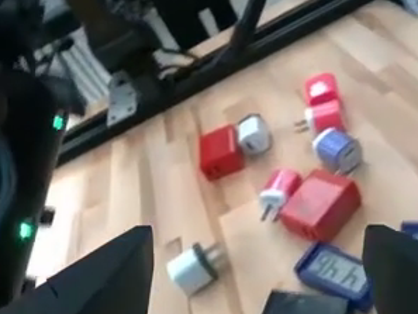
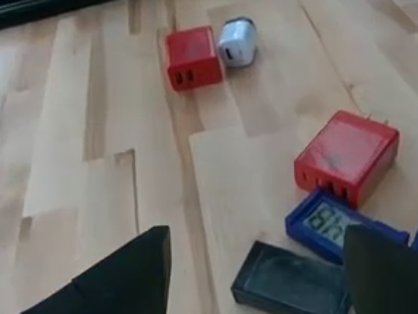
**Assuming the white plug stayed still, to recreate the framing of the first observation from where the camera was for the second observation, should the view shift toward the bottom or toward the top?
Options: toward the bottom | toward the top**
toward the top

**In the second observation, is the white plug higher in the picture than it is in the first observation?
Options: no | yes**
yes

